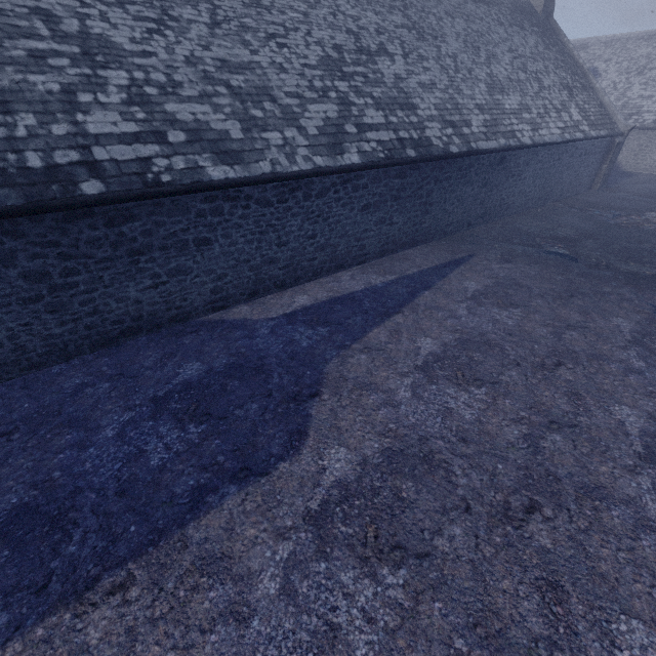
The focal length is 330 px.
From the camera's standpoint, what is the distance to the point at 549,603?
3.26m

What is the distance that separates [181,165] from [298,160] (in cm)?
258

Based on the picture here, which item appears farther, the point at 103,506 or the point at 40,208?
the point at 40,208

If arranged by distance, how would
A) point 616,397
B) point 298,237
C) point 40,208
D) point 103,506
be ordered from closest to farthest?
1. point 103,506
2. point 40,208
3. point 616,397
4. point 298,237

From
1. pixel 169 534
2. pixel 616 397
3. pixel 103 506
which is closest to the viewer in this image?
pixel 169 534

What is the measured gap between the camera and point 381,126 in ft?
30.3

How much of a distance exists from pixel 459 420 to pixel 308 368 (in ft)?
9.02

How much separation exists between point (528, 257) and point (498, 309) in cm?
405

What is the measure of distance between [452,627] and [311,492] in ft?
6.29

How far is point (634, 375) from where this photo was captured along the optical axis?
6.01 m

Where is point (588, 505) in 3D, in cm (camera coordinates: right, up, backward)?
(322, -220, -405)

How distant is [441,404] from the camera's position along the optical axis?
214 inches

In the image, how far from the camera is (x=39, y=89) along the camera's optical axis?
18.2 feet

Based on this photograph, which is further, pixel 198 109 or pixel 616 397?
pixel 198 109

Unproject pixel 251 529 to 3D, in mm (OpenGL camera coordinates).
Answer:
(-893, -2356, -3836)

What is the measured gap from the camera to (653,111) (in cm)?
2355

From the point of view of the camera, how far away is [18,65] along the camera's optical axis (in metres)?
5.55

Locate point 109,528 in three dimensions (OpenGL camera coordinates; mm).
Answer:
(-2568, -2352, -3850)

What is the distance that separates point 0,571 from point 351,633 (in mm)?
3739

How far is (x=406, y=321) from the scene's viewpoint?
7.55m

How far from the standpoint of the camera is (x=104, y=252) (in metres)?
5.96

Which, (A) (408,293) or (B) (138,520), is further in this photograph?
(A) (408,293)

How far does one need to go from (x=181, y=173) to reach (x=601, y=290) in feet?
34.7
